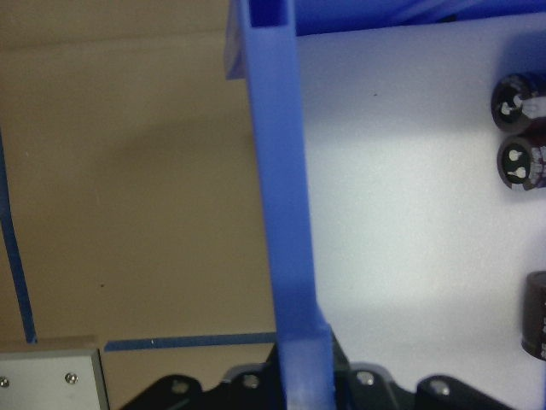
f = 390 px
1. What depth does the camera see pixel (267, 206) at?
around 10.5 centimetres
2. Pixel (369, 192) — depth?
around 29.9 centimetres
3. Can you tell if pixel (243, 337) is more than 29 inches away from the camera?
no
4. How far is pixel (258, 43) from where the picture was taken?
around 9.7 centimetres
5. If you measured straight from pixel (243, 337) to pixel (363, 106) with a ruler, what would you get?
around 21.3 centimetres
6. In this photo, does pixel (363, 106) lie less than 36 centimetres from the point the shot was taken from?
yes
